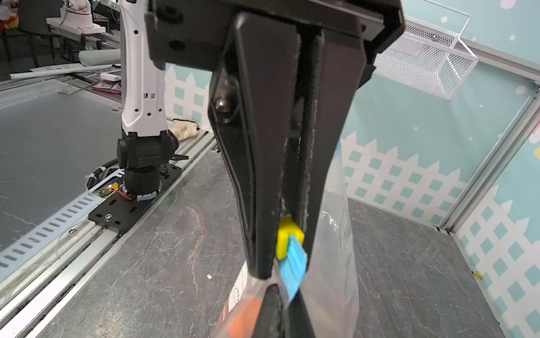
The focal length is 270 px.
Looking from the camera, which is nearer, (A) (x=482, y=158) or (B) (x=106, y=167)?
(B) (x=106, y=167)

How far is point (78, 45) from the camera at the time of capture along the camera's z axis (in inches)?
45.63

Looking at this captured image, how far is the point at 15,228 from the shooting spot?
0.431 metres

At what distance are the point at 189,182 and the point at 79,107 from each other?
404 mm

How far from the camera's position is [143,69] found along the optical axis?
384mm

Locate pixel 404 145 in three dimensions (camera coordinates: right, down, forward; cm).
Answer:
(37.0, -6.1, 70.3)

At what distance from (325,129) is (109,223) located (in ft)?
1.594

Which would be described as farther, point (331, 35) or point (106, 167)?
point (106, 167)

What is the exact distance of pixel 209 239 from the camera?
1.658 feet

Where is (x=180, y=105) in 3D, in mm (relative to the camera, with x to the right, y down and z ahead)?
(-265, -180, 796)

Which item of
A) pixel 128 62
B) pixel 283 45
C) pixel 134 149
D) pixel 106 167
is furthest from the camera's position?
pixel 106 167

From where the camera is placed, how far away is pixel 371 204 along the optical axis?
0.807 meters

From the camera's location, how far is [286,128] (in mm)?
87

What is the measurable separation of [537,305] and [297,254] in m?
0.678

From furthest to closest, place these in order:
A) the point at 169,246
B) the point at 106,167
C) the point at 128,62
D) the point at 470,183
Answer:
the point at 470,183 → the point at 106,167 → the point at 169,246 → the point at 128,62

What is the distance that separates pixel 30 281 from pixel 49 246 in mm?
53

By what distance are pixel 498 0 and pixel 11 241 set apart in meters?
0.977

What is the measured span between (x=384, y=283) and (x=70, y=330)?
0.500 metres

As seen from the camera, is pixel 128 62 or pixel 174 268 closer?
pixel 128 62

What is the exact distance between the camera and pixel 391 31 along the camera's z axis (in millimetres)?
111

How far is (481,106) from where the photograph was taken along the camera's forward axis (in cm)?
61.8

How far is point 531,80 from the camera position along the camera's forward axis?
0.552 metres

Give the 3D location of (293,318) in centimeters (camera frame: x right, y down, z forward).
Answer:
(0.7, 4.1, 8.0)
